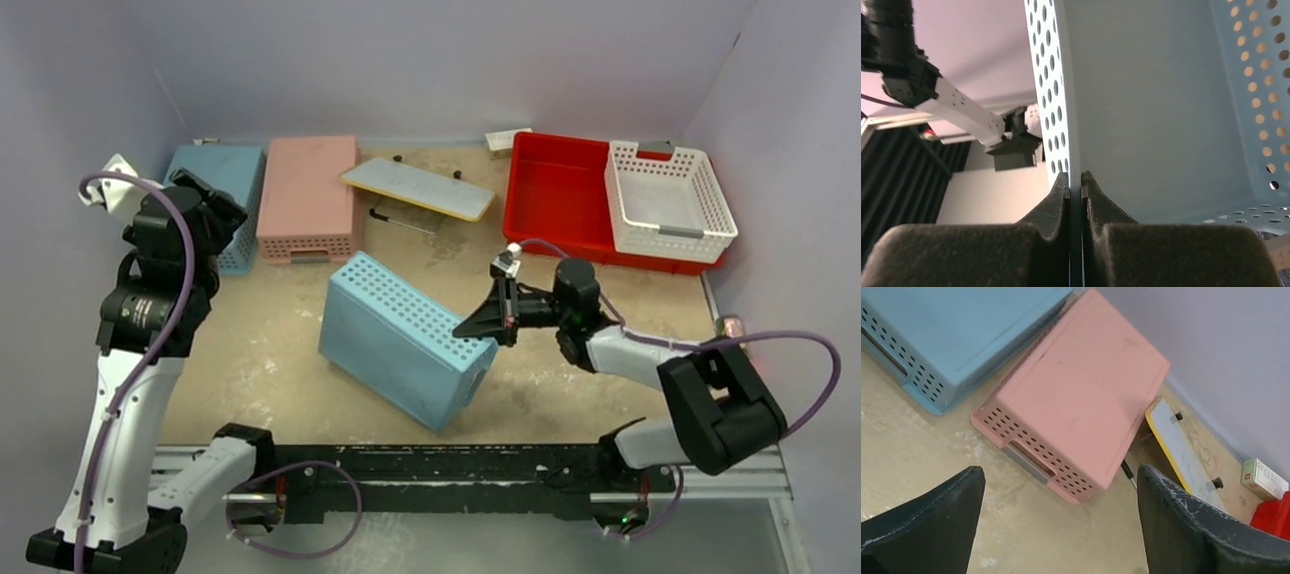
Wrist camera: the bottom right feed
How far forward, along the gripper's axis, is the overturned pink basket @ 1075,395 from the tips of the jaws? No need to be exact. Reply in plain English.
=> The overturned pink basket @ 1075,395 lies ahead of the gripper tips, along the gripper axis, by 27 cm.
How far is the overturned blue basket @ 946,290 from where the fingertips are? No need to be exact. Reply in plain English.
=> The overturned blue basket @ 946,290 sits 38 cm from the gripper's fingertips.
